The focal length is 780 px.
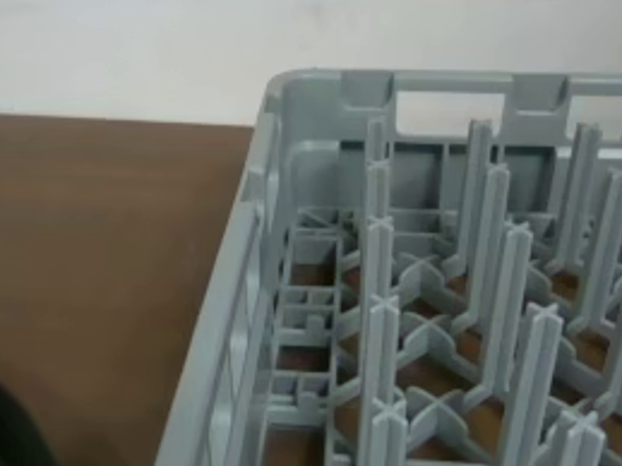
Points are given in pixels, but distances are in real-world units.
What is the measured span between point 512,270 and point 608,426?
0.275ft

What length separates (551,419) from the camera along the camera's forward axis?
1.099ft

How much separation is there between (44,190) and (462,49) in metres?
0.326

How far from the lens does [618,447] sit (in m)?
0.336

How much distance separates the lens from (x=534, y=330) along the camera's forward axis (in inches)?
11.21

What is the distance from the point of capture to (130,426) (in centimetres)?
34.8

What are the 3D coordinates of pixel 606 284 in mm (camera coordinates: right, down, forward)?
(148, 26, 407)

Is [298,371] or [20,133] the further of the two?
[20,133]

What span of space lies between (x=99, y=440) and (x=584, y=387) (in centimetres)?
21.7

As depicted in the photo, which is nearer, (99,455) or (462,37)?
(99,455)

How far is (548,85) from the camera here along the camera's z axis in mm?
447

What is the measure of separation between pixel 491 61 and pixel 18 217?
36.3cm

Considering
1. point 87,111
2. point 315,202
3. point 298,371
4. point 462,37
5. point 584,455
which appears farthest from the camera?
point 87,111

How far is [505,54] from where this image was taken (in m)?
0.593

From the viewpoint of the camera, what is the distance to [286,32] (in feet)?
1.969

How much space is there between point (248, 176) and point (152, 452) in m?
0.126

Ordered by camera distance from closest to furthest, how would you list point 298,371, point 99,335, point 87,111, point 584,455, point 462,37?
point 584,455 → point 298,371 → point 99,335 → point 462,37 → point 87,111

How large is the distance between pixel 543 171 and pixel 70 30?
386 mm

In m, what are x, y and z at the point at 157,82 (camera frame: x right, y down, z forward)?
(-0.128, -0.124, 0.633)

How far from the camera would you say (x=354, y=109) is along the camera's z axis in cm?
45.5

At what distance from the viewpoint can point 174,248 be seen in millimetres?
478

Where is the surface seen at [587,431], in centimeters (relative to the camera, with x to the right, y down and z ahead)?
(7.6, 5.4, 22.2)

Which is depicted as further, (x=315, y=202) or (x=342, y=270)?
(x=315, y=202)
